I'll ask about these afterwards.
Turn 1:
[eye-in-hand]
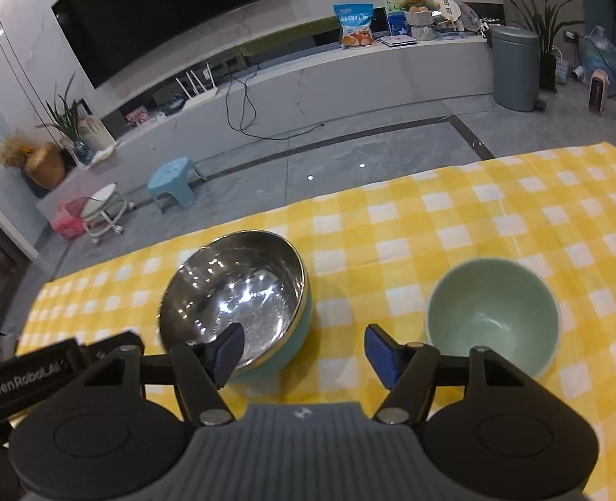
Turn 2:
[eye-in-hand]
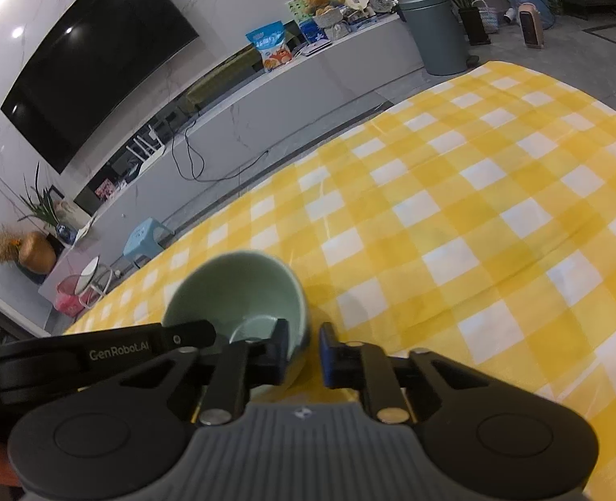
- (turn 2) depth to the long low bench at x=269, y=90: 49.4 inches
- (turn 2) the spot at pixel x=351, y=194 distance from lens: 10.2 inches
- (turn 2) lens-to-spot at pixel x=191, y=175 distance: 57.3 inches
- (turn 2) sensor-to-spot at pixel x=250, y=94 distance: 49.2 inches
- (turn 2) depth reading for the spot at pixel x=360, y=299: 7.5 inches
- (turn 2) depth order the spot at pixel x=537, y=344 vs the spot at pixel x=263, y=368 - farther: the spot at pixel x=537, y=344
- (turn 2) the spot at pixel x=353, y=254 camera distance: 8.6 inches
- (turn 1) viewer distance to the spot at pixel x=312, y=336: 9.8 inches
